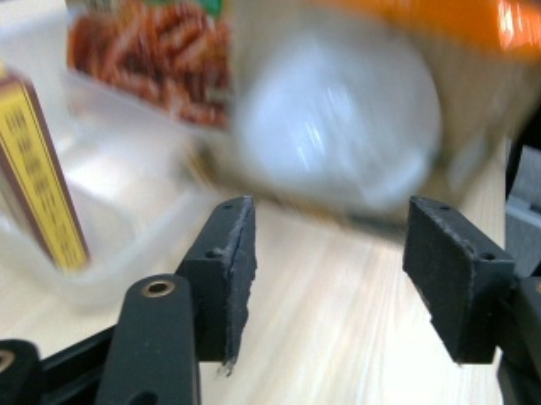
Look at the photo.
What's the camera depth reading for pixel (154, 144)? Roughly is fine.
=> approximately 28 cm
What's the camera depth reading for pixel (48, 176)? Roughly is fine.
=> approximately 18 cm
What's the camera depth reading for pixel (56, 127)? Roughly is fine.
=> approximately 29 cm
What's the camera depth reading for pixel (215, 51)? Roughly is fine.
=> approximately 28 cm
What's the camera depth reading for pixel (227, 373)? Roughly is fine.
=> approximately 20 cm
What's the camera depth reading for pixel (34, 147)? Roughly is fine.
=> approximately 16 cm
